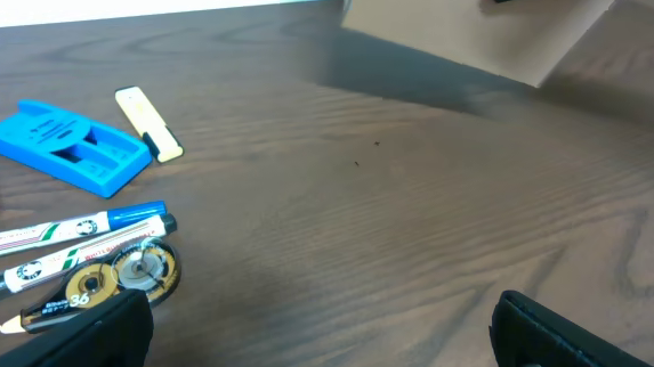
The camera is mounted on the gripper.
How long would a straight line from pixel x=411, y=148 to pixel x=648, y=217 be (centimeters)? Format: JSON
=> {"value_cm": 21.5}
Quick one: depth of pixel x=411, y=148 (centimeters)? Format: JSON
=> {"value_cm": 36.6}
is pixel x=648, y=217 closer than 60cm to the camera
Format: JSON
=> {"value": true}
depth of pixel x=328, y=209 relative to pixel x=105, y=276, how much more
I need it in centimeters. Format: JSON
=> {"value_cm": 7.4}
Which one is less deep in the scene, pixel x=628, y=13 or pixel x=596, y=311? Format: JSON
=> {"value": "pixel x=596, y=311"}
Q: distance between pixel x=105, y=276 and pixel x=510, y=39 (centimeters)? Format: JSON
=> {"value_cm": 34.4}
Please compute the straight-line distance between pixel x=596, y=311 and pixel x=328, y=209. I need it in centimeters. Format: JSON
=> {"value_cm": 20.2}
For this image, determine the depth of pixel x=510, y=39. I need it in centimeters. Format: JSON
=> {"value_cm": 30.0}
